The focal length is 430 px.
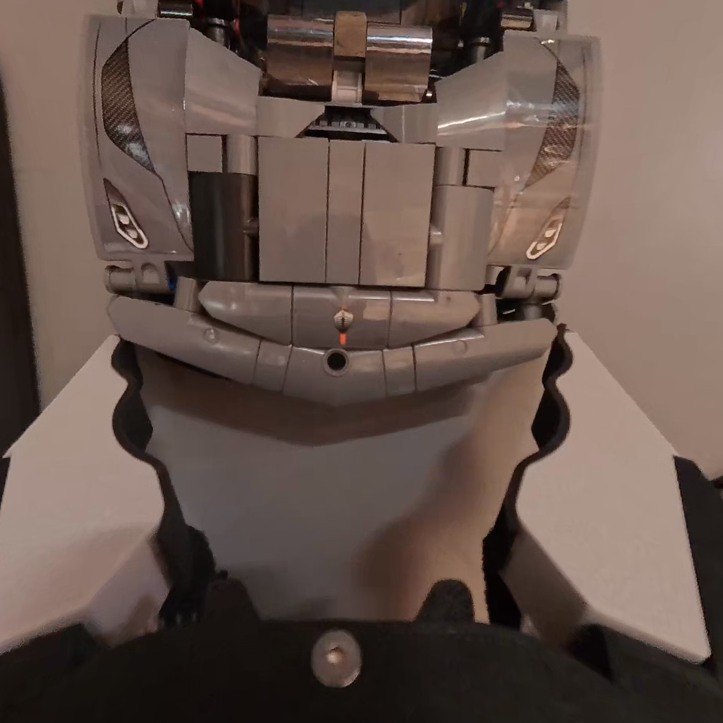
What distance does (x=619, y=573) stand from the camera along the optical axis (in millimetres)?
64

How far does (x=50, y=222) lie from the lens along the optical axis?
5.50 inches

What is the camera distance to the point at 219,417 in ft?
0.47

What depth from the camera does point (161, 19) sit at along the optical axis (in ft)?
0.31

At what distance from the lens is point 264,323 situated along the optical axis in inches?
4.14

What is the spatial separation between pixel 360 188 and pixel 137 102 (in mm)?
54

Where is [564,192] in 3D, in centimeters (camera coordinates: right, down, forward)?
(4.9, -4.1, 10.7)

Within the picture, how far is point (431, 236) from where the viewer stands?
0.10 meters

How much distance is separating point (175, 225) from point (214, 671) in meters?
0.09

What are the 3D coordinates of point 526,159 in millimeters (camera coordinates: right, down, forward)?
(38, -48, 104)

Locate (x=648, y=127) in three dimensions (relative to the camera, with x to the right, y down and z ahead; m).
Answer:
(0.104, -0.086, 0.163)

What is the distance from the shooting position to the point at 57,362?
0.14 metres

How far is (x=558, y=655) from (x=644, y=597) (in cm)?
1.9

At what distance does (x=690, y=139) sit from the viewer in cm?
16.5

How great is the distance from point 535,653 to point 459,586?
12mm

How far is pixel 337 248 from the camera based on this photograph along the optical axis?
10.2cm
